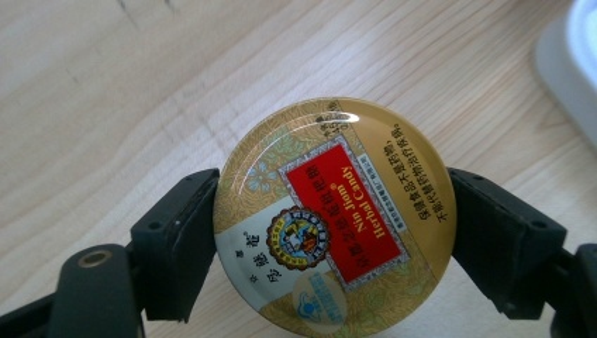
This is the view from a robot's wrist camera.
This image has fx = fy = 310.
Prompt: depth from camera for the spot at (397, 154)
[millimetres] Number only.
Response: 81

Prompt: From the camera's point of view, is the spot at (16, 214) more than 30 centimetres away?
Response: no

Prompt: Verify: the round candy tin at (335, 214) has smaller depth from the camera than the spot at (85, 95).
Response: yes

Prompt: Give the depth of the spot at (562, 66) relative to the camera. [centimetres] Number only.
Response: 13.6

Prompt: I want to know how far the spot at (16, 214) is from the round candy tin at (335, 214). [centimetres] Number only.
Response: 17.3

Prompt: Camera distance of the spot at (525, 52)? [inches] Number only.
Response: 6.1

